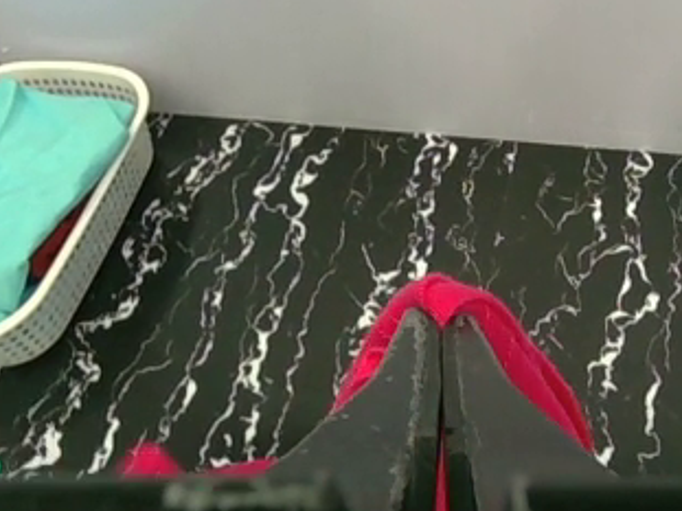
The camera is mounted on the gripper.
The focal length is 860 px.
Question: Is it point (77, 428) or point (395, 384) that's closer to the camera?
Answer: Point (395, 384)

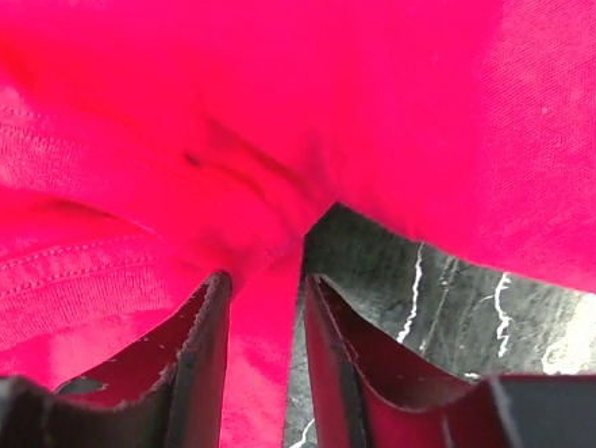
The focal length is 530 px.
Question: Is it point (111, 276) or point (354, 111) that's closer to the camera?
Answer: Point (354, 111)

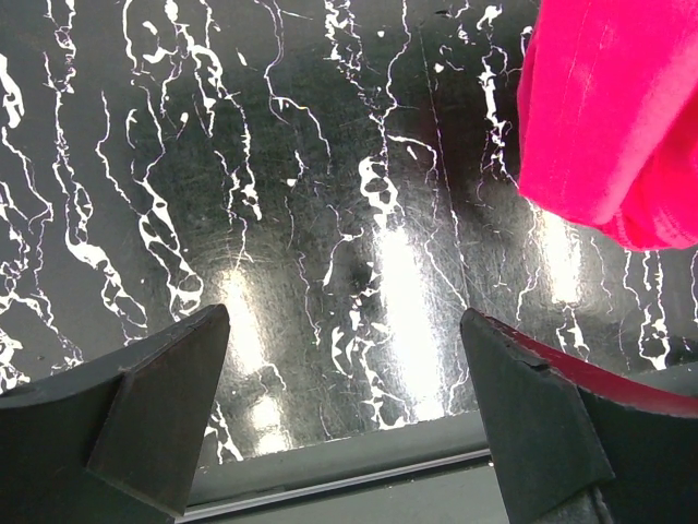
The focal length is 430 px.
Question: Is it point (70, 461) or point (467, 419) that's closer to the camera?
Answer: Point (70, 461)

